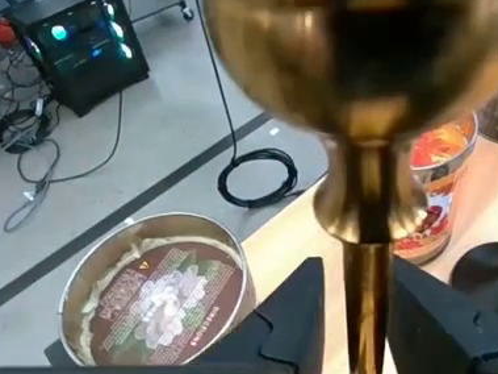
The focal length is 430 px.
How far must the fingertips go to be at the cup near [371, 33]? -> About 0.070 m.
